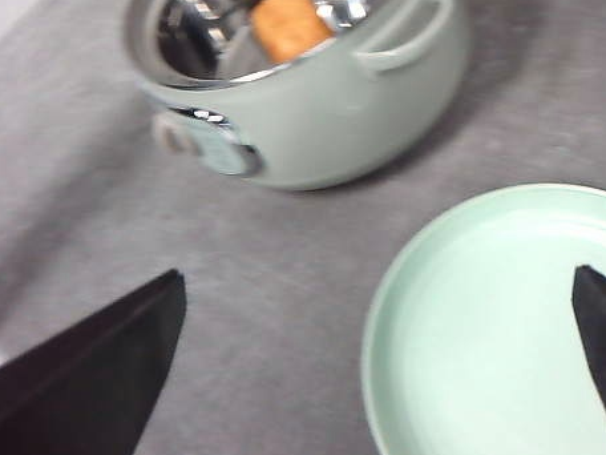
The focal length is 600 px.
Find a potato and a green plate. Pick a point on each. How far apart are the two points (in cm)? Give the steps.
Potato: at (290, 23), depth ≈ 44.3 cm
Green plate: at (561, 331), depth ≈ 33.1 cm
Offset across the image ≈ 25.3 cm
Depth offset = 44.3 - 33.1 = 11.2 cm
Total distance = √(offset across the image² + depth offset²) = √(25.3² + 11.2²) = 27.7 cm
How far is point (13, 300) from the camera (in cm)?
50.7
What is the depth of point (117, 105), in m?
0.628
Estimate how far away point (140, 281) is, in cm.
47.0
